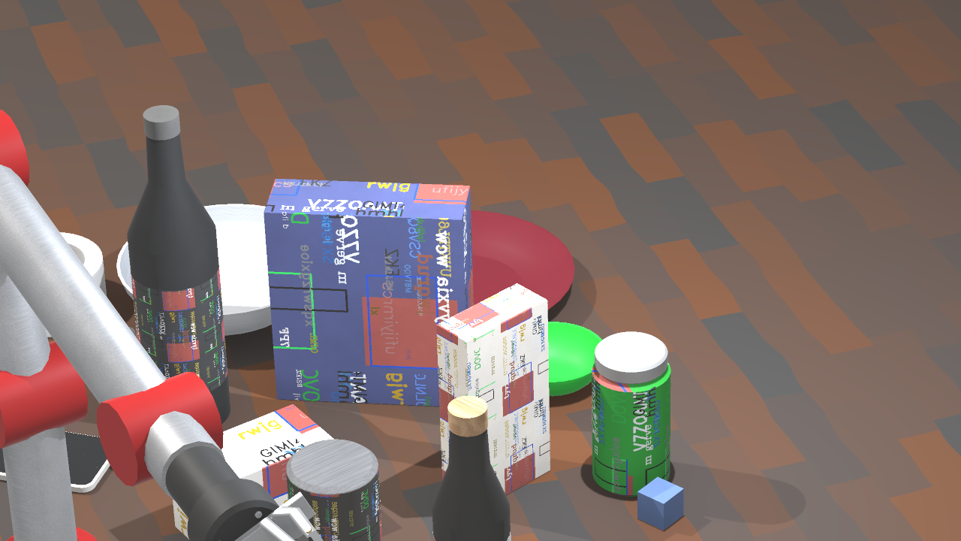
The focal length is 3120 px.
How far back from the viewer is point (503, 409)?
8.527ft

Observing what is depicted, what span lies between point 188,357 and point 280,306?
0.095m

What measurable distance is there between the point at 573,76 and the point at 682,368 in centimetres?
56.6

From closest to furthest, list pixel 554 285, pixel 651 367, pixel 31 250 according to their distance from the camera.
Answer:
pixel 31 250 < pixel 651 367 < pixel 554 285

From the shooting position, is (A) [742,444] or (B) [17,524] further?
(A) [742,444]

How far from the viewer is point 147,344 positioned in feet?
8.844

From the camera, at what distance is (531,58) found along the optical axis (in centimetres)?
331.8

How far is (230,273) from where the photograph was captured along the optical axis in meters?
2.953

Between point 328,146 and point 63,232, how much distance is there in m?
0.340

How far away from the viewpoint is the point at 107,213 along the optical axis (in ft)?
10.056

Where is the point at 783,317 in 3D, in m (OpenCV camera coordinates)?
(0.279, 0.043, 2.873)

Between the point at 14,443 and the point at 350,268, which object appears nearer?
the point at 14,443

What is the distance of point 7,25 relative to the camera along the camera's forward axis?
3.414m

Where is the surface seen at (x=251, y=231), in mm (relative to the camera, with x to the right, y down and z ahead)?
(-218, -37, 2966)

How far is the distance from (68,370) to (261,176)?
0.710 metres

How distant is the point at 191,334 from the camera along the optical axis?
8.798ft

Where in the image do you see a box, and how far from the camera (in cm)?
(504, 376), 258.3 cm

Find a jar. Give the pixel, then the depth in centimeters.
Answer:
(631, 412), 258.8 centimeters

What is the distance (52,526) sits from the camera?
249.5 cm
